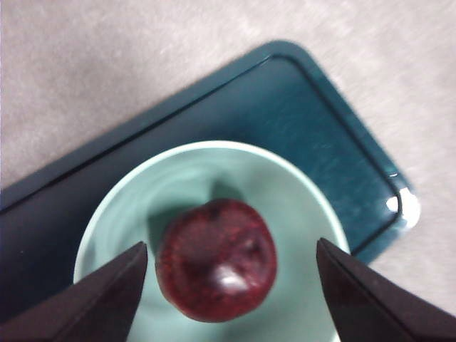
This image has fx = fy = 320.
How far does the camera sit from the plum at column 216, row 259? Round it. Estimated at 0.15 m.
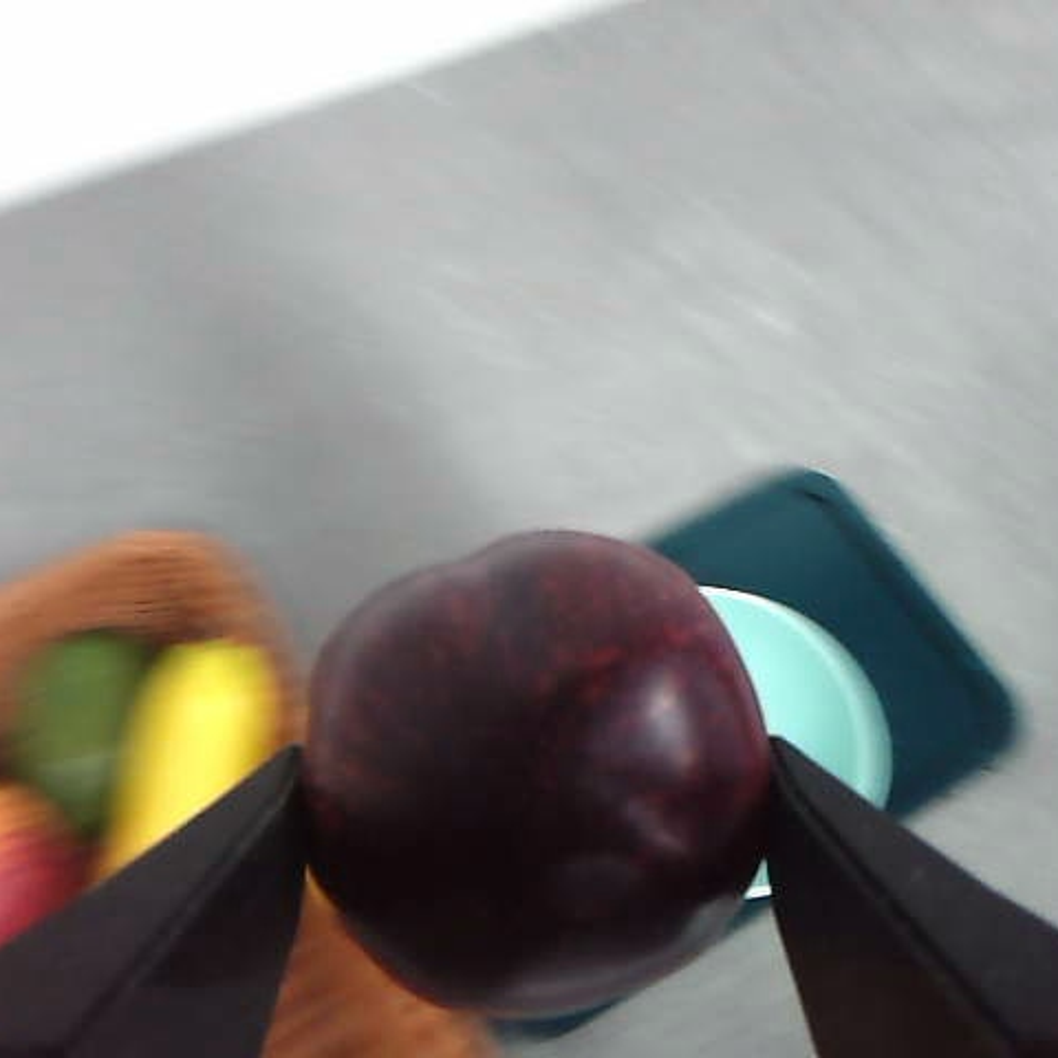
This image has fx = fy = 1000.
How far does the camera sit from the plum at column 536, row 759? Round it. Estimated at 0.10 m.
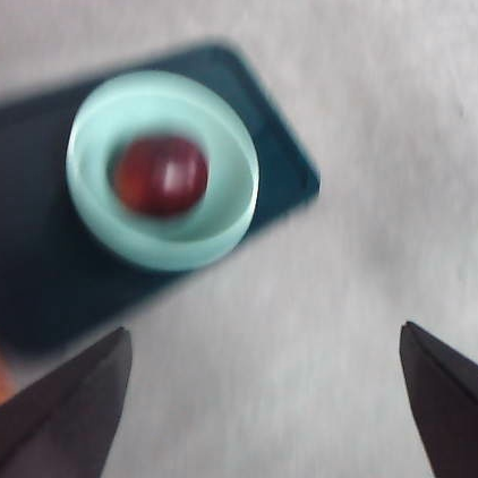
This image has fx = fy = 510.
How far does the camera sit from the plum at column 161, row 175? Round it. Estimated at 0.33 m.
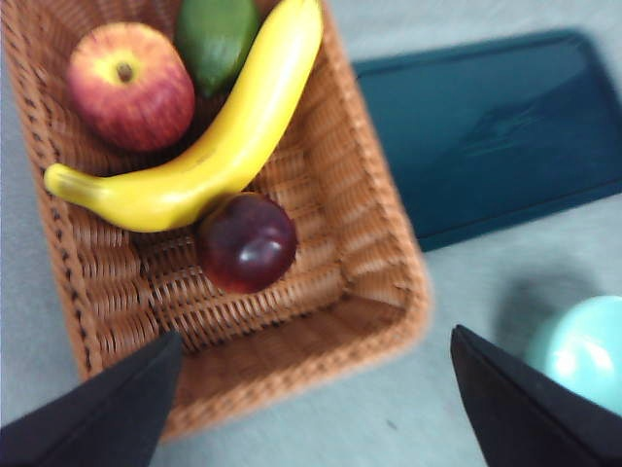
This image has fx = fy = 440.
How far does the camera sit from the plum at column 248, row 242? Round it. Estimated at 0.24 m.
